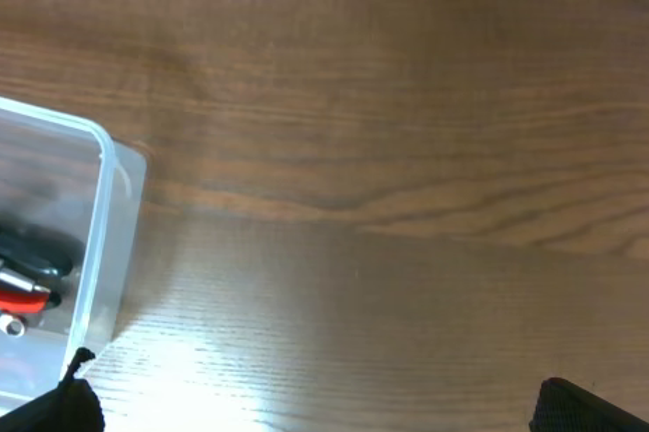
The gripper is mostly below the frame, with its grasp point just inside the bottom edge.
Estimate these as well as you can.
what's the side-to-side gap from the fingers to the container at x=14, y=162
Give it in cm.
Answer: 23.5 cm left.
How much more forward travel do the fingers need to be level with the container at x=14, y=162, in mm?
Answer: 274 mm.
